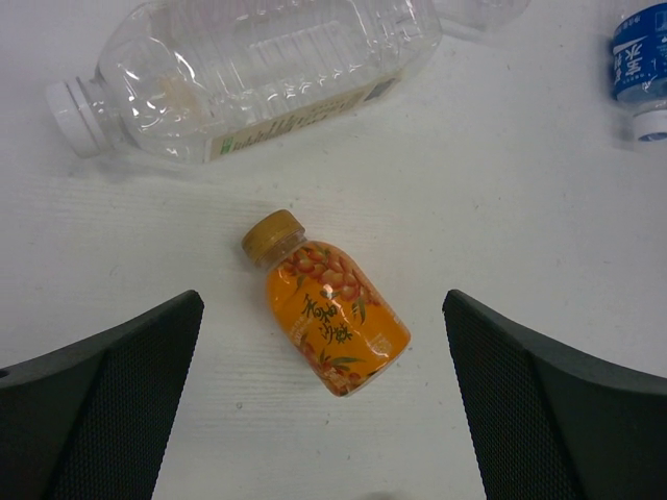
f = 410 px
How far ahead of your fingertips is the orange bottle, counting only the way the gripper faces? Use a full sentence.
Only counting the approach direction, the orange bottle is forward of the fingertip plane by 4.7 centimetres.

